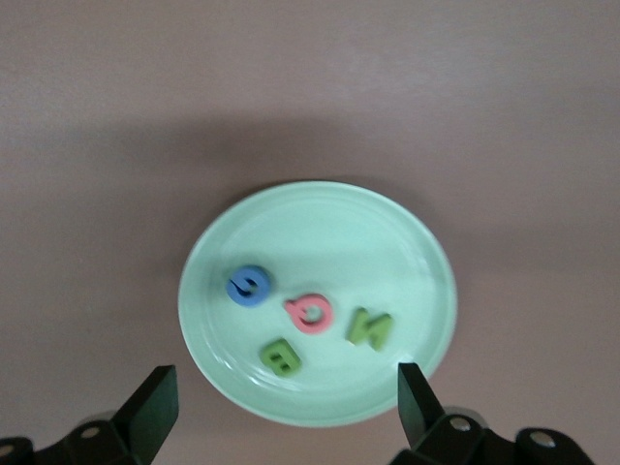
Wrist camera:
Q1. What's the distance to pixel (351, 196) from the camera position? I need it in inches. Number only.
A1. 9.9

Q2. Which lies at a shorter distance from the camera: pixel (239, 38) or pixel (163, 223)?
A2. pixel (239, 38)

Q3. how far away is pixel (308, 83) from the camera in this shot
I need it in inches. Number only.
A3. 9.7

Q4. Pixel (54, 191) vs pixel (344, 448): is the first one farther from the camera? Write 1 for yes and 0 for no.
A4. 0

